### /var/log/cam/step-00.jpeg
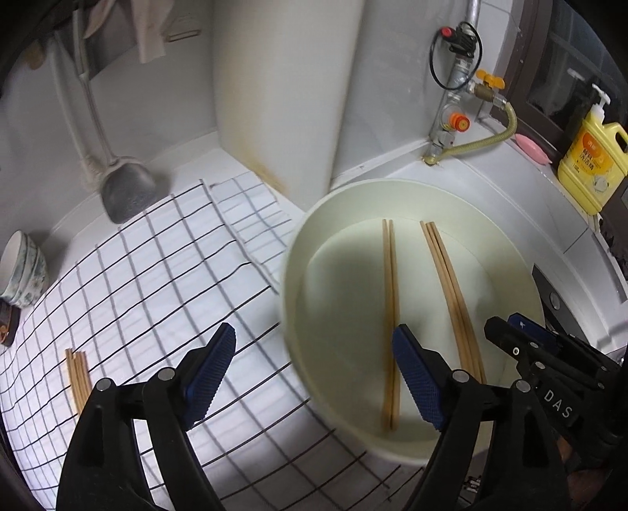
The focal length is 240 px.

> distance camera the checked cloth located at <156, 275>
25.2 cm
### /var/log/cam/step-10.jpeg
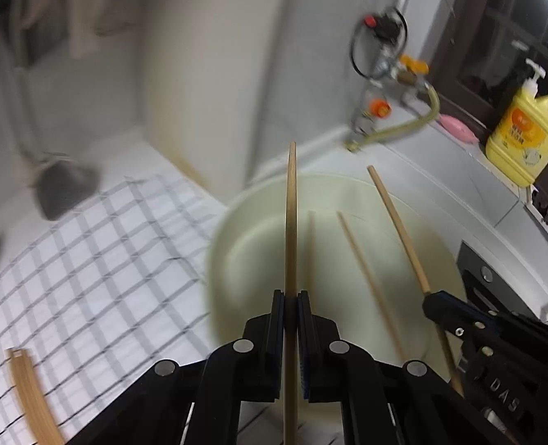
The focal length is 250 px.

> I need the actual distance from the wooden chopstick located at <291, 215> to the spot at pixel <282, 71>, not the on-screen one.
19.7 cm
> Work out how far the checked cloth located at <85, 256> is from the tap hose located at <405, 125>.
55.7 cm
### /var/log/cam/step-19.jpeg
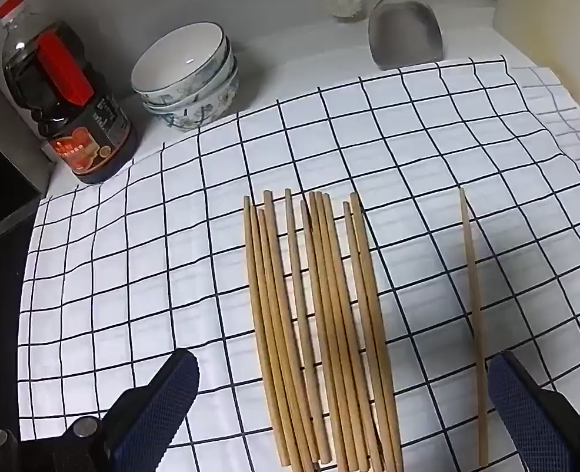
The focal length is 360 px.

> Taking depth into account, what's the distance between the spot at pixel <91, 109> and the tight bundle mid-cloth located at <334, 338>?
34.6 cm
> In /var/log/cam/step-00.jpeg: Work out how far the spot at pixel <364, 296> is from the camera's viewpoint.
23.7 cm
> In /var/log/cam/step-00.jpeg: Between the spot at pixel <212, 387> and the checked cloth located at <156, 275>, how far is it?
23.4 cm
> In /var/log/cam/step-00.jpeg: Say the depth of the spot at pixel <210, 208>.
30.2 cm
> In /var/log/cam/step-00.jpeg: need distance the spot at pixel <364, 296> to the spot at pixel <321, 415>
12.5 cm
